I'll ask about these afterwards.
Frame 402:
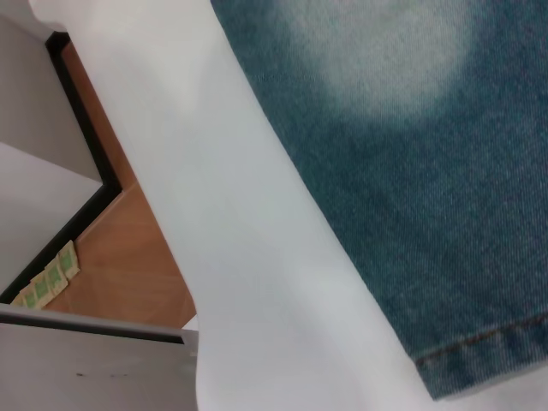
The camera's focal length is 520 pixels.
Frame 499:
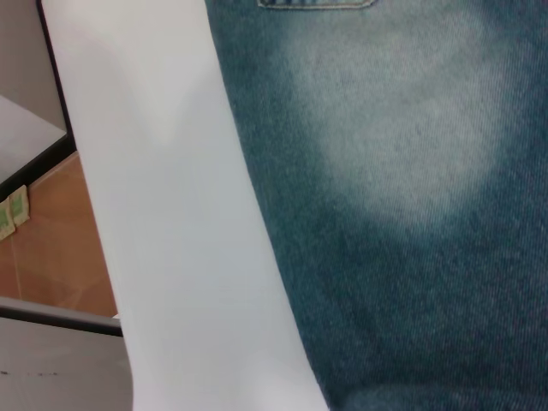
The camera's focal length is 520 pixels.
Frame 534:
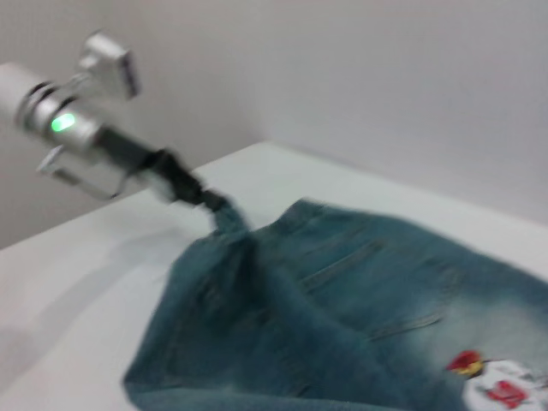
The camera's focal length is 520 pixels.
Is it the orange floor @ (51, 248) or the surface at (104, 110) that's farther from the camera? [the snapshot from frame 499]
the orange floor @ (51, 248)
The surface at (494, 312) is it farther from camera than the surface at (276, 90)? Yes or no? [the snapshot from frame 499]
no
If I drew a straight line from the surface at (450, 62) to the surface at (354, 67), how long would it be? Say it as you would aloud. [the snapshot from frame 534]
seventeen centimetres
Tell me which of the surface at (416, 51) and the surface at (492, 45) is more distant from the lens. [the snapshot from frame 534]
the surface at (416, 51)
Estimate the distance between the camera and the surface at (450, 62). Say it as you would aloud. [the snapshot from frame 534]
fifty-six centimetres
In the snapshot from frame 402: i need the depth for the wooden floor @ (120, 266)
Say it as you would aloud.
one hundred fifty centimetres
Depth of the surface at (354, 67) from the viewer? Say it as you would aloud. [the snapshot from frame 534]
seventy centimetres
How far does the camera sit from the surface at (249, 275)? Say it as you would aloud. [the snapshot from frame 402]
twenty-eight centimetres
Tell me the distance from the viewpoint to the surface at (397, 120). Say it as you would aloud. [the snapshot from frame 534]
sixty-eight centimetres
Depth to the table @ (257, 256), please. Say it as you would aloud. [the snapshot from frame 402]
twenty-eight centimetres
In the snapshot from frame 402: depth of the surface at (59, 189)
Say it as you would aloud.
one hundred fifty centimetres
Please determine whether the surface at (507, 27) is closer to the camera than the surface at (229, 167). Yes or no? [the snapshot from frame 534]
yes
